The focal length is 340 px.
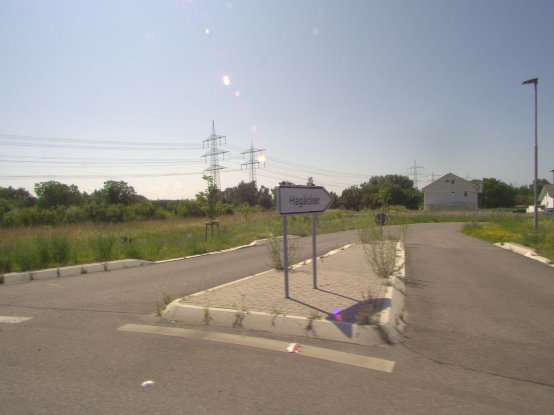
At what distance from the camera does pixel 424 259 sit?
994 cm

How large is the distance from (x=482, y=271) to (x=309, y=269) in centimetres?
420

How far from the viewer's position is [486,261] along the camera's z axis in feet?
31.5

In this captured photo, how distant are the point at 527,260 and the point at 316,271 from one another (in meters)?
6.95

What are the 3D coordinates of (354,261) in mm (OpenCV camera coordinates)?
(2190, 1478, 9505)

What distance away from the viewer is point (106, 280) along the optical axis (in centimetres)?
754

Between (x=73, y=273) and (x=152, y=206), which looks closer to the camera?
(x=73, y=273)

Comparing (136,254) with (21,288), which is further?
(136,254)

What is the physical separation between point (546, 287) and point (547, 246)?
5.84 metres

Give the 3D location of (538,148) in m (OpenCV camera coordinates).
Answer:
(10.94, -2.37, 13.71)

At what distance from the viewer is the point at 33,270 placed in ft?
26.7

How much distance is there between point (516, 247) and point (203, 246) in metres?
11.5

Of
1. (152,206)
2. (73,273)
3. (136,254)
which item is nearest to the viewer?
(73,273)

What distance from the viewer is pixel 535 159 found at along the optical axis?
1378 centimetres

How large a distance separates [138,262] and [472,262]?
9.46 metres

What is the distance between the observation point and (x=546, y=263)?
29.9 feet

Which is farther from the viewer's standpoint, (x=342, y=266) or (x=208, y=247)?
(x=208, y=247)

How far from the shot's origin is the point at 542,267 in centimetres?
850

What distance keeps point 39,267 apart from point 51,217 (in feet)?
132

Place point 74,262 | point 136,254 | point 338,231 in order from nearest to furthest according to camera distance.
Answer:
1. point 74,262
2. point 136,254
3. point 338,231

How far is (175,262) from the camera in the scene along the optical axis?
10.1 meters

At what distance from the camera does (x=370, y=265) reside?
8065 millimetres

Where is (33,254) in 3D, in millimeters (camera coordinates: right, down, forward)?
(-6088, 1145, 8834)
